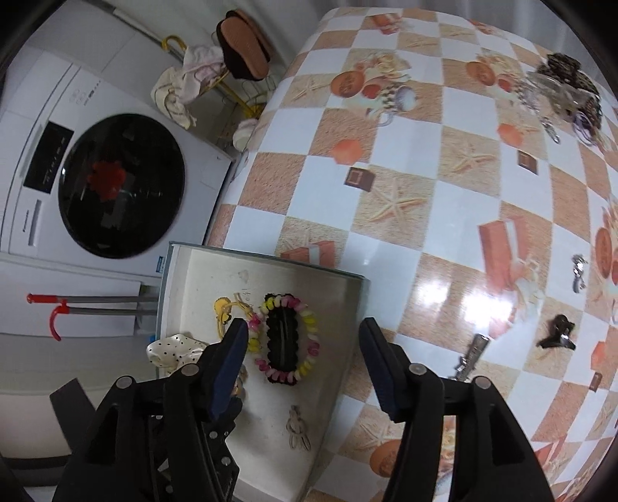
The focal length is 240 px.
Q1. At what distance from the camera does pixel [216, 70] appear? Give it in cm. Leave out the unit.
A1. 49.8

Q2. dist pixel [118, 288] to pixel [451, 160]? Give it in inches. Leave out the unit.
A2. 38.2

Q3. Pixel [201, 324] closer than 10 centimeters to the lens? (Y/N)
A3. N

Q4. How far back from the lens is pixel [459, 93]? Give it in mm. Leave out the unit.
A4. 165

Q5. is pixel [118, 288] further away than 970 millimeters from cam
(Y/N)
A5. N

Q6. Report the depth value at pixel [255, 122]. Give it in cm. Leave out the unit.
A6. 72.0

